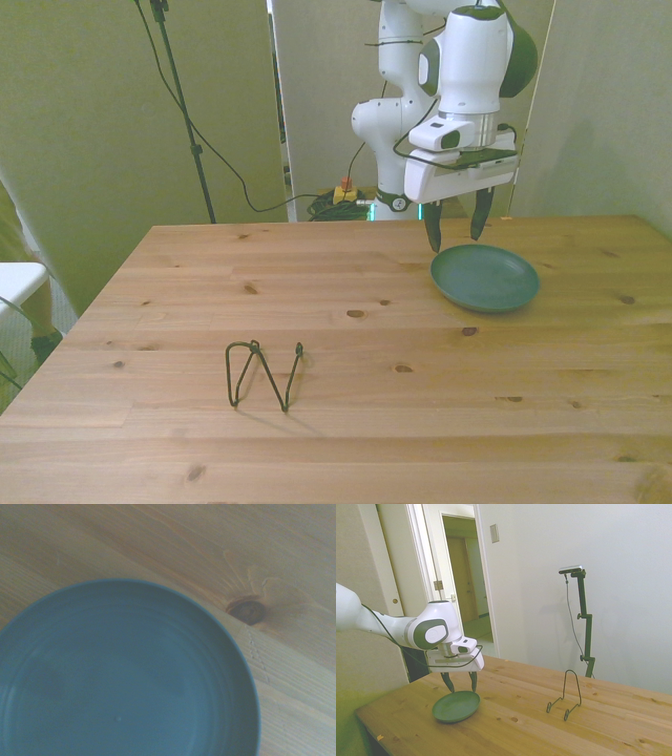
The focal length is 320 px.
At what distance from the camera does the desk at (294, 567) appear? I need it in cm.
Answer:
25.8 centimetres
What is the distance between the camera and the plate at (121, 677)? I need it in cm.
Answer:
23.5 centimetres
So how far away from us is point (308, 638) in this picture? I need it in cm.
Answer:
25.1 centimetres
Who's closer to the camera, point (17, 639) or point (185, 548)?
Answer:
point (17, 639)
Point (256, 596) is how far from the camera? I need it in cm.
Answer:
25.4 centimetres
what is distance of point (49, 677) to the camera
I need it in cm.
Answer:
22.9 centimetres
What's the range from the camera to point (31, 561)? I need it in cm.
Answer:
25.0 centimetres
